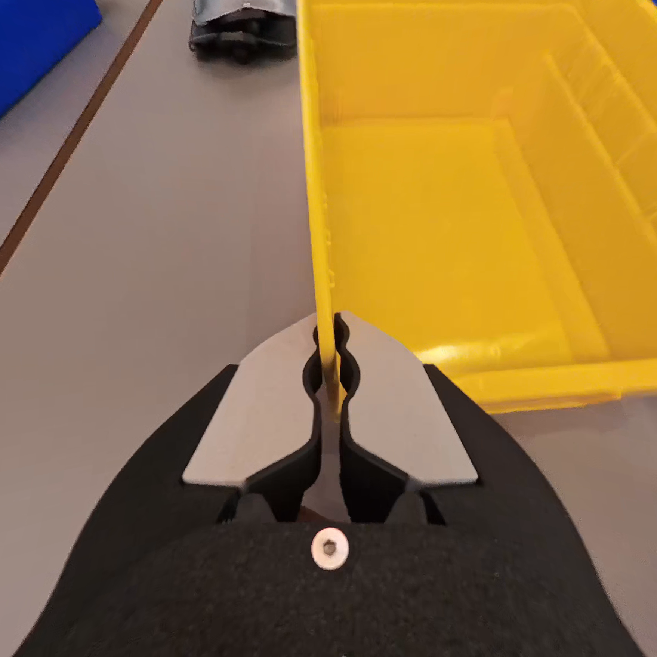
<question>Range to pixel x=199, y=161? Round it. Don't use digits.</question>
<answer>Twenty-eight centimetres.</answer>
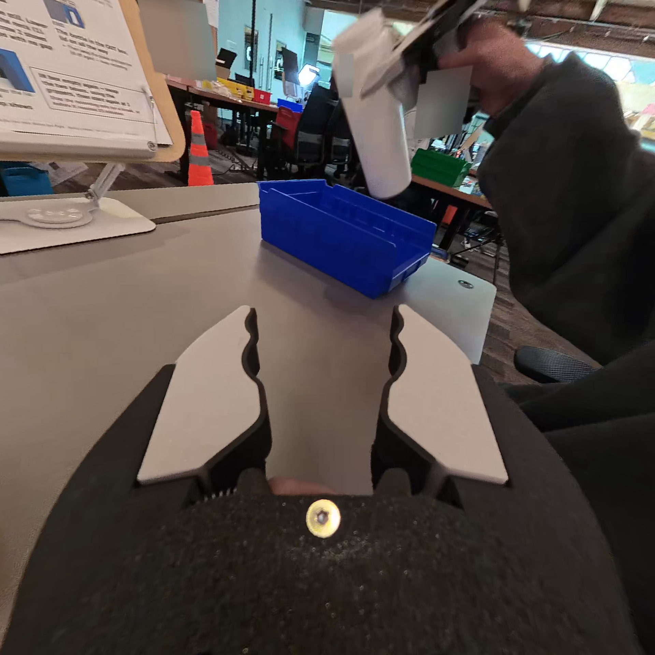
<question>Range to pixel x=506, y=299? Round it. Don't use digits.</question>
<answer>Two hundred thirty-six centimetres.</answer>
